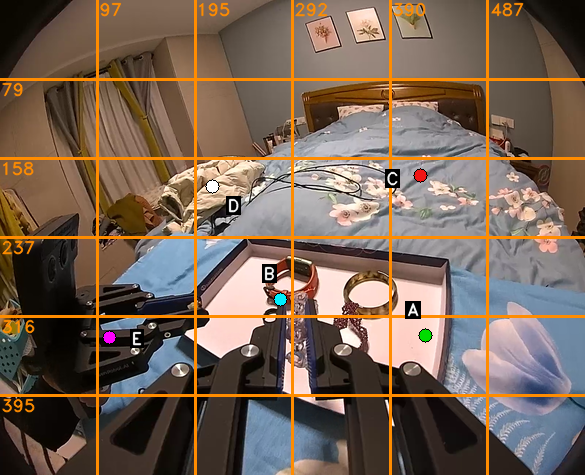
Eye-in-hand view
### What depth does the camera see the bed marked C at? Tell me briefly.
That's 28.4in.

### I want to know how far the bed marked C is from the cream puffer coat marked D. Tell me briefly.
It comes to 32.6in.

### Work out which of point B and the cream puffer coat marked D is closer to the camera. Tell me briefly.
Going with point B.

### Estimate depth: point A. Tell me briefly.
Point A sits about 7.3in away.

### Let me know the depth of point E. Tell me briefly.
It's about 4.2in away.

